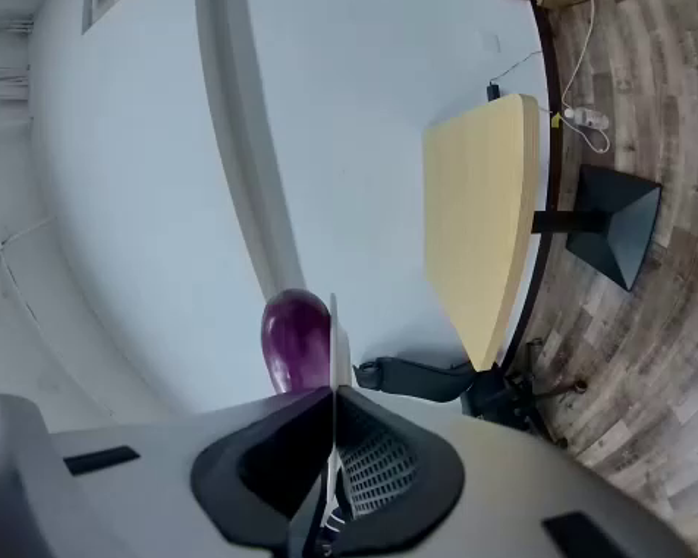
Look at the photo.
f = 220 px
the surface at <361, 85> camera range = 0.69 meters
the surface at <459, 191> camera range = 0.54 meters
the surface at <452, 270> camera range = 0.67 meters
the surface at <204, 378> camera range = 1.42 meters
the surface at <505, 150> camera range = 0.31 meters
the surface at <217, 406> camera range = 1.62 meters
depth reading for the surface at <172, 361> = 1.35 meters
